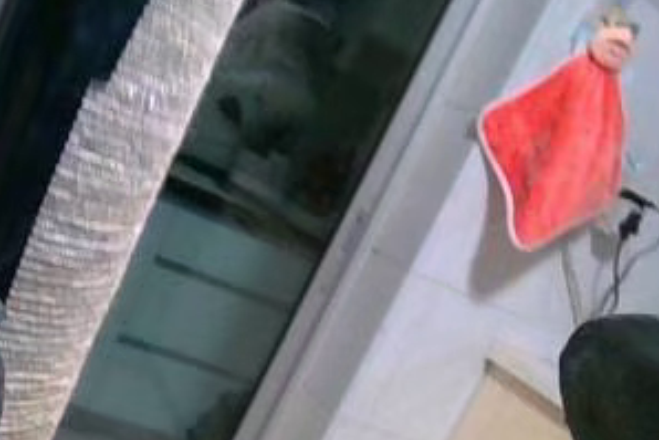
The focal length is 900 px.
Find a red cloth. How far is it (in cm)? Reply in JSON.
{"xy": [553, 140], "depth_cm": 109.8}
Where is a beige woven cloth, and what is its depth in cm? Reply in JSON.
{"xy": [131, 124], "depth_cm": 12.6}
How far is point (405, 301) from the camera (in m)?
1.18
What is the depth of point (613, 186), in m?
1.13
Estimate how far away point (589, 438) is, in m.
0.09
